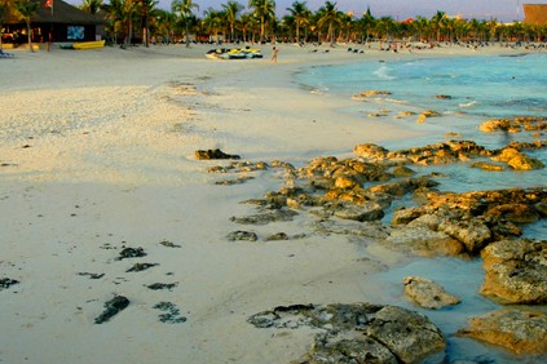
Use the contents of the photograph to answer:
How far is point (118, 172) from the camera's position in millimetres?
15168

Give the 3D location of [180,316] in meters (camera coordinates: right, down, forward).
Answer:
(-1.18, 1.71, 8.17)

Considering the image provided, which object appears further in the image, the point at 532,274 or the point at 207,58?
the point at 207,58

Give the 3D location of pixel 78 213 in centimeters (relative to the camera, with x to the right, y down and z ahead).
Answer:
(-360, 59, 1195)

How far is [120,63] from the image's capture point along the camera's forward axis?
187 ft

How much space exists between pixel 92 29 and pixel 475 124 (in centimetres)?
5293

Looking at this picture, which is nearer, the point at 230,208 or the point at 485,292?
the point at 485,292

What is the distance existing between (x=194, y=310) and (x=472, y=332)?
3.56 meters

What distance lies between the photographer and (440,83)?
5393 cm

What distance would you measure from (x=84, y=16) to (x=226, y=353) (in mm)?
67201

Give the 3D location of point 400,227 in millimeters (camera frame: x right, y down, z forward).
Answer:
(2368, 861, 12145)

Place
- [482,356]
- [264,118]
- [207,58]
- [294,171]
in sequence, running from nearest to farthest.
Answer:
[482,356] < [294,171] < [264,118] < [207,58]

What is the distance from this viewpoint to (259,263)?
10074 millimetres

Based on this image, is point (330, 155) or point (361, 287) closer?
point (361, 287)

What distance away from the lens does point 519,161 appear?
752 inches

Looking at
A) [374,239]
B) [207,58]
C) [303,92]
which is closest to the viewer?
[374,239]

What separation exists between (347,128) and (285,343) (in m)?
18.1

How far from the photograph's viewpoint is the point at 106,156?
54.9 ft

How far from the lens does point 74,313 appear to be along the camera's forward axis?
806cm

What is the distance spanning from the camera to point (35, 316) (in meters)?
7.89

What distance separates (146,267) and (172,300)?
1.17 m

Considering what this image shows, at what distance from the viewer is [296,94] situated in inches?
1443

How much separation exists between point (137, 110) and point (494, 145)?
13854 mm
